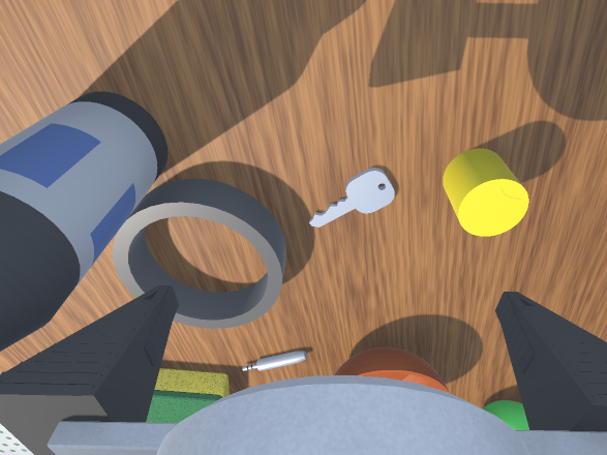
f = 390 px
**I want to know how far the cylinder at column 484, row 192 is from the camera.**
16.8 centimetres from the camera.

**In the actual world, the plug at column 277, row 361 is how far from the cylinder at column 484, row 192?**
I get 19.2 centimetres.

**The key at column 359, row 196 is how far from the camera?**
About 20.6 centimetres from the camera.

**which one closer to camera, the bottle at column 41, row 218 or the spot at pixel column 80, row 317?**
The bottle at column 41, row 218.

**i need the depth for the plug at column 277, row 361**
I'd estimate 28.7 centimetres.

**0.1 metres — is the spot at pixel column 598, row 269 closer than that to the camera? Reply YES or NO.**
NO

